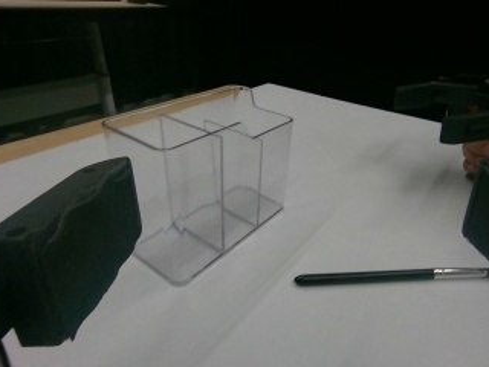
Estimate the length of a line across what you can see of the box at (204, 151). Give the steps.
Physical size ~ 12.0 cm
Endpoints: (191, 95), (228, 250)
Size in the image = sqrt((228 - 191)**2 + (250 - 95)**2) = 159 px
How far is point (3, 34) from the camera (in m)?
1.444
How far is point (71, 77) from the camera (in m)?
1.654
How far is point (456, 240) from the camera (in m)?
0.284
